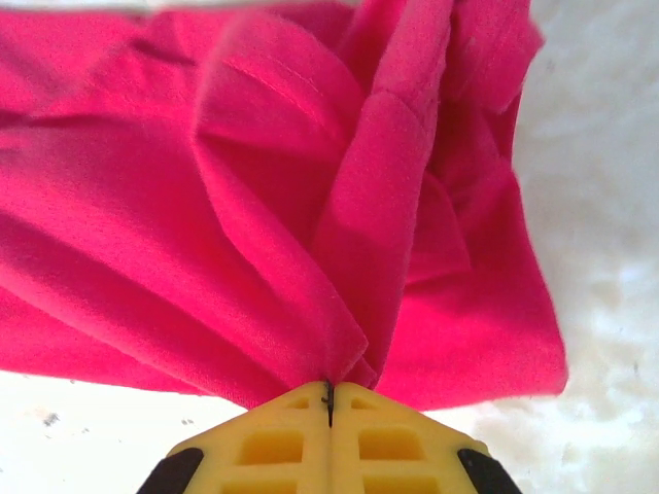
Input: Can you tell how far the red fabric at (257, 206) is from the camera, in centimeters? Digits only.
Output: 15.1
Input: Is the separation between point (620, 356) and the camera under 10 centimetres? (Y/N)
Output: N
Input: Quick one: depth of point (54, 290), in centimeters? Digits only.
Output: 15.9
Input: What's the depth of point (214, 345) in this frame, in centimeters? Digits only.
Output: 15.0
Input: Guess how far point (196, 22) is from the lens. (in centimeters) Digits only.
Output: 17.8
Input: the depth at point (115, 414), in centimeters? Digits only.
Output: 20.0
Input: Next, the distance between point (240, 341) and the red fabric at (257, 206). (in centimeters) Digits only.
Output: 5.0
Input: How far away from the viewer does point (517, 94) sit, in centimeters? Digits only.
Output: 16.3
